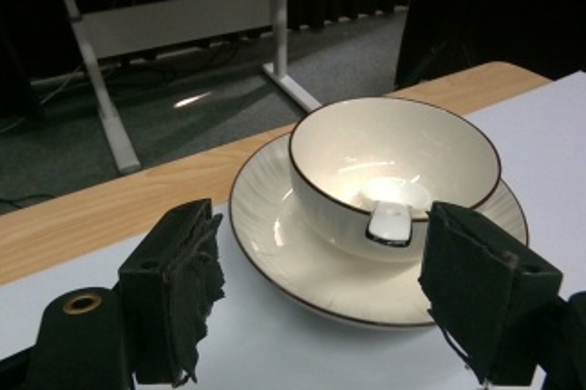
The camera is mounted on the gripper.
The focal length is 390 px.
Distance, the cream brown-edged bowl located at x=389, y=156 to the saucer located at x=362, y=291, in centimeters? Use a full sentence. The Euclidean distance from the cream brown-edged bowl located at x=389, y=156 to the saucer located at x=362, y=291 measures 9.6 centimeters.
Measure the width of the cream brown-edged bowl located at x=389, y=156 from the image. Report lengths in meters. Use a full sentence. A grasp on the cream brown-edged bowl located at x=389, y=156 requires a jaw opening of about 0.105 meters.
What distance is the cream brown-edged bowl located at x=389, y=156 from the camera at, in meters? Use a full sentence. The camera is separated from the cream brown-edged bowl located at x=389, y=156 by 0.263 meters.
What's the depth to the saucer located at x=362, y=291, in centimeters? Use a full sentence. In this image, the depth of the saucer located at x=362, y=291 is roughly 22.3 centimeters.
